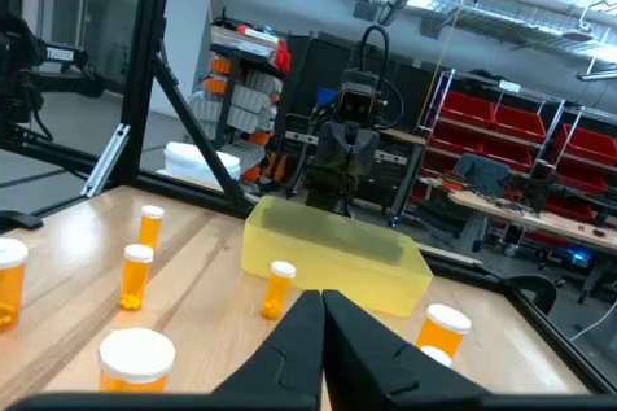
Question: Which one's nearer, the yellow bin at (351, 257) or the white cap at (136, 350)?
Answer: That would be the white cap.

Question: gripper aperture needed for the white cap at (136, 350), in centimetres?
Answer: About 4.4 cm.

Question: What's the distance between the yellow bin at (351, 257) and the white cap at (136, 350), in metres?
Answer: 0.328 m

